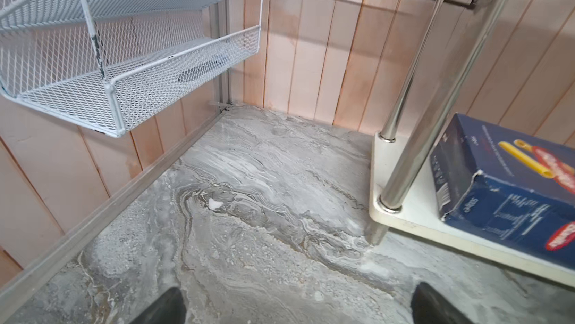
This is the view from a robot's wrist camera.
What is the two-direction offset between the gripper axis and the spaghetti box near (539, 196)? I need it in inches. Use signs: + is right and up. (9.0, -1.4)
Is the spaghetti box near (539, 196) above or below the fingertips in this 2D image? above
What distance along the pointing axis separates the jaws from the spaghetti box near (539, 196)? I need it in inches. 4.7
